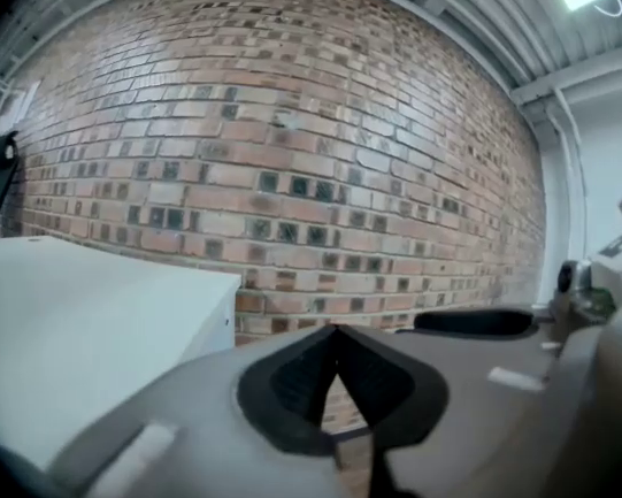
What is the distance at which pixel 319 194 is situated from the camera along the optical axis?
41.2 cm

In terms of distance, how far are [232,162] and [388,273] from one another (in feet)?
1.650

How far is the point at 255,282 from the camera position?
0.406m

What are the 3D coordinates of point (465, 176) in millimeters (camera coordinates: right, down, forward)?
(604, -284, 499)

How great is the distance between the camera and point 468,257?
1.763ft

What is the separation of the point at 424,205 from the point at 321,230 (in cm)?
35.2

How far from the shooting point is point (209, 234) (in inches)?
14.84

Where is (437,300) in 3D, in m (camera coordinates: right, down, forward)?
(0.451, 0.193, 0.521)

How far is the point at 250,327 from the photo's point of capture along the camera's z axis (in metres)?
0.411

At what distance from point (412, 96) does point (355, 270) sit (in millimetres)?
650

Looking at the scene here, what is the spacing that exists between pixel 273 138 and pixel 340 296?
17.26 inches

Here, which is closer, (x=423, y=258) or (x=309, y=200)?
(x=309, y=200)

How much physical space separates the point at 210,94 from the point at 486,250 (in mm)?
1172

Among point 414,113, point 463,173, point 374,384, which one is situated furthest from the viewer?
point 463,173

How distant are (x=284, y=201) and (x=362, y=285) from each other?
301mm

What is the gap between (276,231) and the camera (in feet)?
1.325

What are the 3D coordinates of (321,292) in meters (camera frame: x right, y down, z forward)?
(0.026, 0.112, 0.437)

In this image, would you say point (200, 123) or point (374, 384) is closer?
point (374, 384)

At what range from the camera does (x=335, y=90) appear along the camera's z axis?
15.15 inches

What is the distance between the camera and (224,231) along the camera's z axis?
1.256 feet

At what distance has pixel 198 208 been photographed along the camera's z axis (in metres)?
0.366

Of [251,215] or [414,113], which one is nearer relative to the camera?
[251,215]

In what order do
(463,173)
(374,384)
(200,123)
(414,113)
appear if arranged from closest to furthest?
(374,384) < (200,123) < (414,113) < (463,173)
